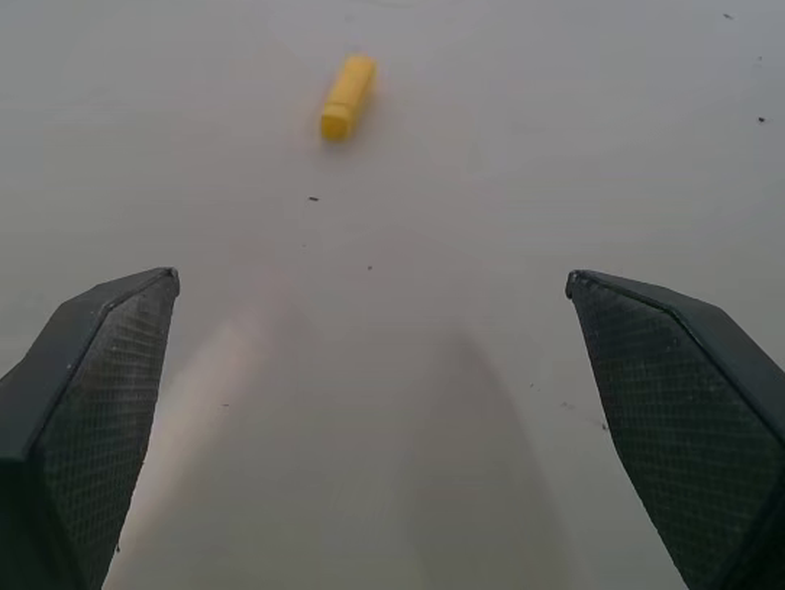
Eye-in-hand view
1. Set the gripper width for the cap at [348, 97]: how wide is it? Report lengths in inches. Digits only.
0.4
